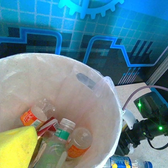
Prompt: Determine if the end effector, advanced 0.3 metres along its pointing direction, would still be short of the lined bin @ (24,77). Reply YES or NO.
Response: NO

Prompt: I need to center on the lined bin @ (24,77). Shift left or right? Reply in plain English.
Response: It's left for the lined bin @ (24,77).

